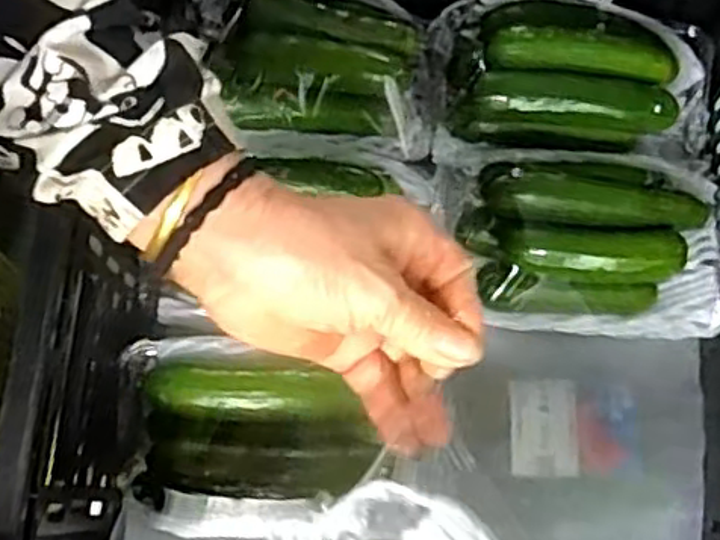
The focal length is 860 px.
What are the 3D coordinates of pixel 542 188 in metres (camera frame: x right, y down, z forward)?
(0.104, -0.047, 0.486)

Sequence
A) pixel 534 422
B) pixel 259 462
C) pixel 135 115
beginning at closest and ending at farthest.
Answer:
pixel 135 115, pixel 259 462, pixel 534 422

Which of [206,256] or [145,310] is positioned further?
[145,310]

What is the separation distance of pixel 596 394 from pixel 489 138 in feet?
0.570

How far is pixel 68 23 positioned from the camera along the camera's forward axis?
0.987ft

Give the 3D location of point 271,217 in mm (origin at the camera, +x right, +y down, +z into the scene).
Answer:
(-33, -20, 323)

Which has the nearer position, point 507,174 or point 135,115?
point 135,115

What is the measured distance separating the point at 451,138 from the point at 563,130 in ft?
0.234

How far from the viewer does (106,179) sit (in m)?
0.322

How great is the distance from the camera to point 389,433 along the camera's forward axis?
35.6 centimetres

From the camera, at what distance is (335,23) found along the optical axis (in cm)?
53.7

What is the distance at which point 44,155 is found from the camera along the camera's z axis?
316 mm

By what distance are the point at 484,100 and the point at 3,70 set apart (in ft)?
0.972

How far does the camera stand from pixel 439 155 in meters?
0.559

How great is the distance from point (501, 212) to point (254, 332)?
0.694 feet

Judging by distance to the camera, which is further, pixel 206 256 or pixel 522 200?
pixel 522 200

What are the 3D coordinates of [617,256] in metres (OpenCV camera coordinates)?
(0.145, -0.008, 0.480)

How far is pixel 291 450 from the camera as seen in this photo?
47.1 centimetres

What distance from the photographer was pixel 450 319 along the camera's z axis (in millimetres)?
362

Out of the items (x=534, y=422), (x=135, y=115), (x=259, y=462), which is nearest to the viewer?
(x=135, y=115)

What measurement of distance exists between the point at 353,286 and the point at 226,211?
56mm

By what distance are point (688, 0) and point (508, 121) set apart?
5.84 inches

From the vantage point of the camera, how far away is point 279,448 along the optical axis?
1.549 feet
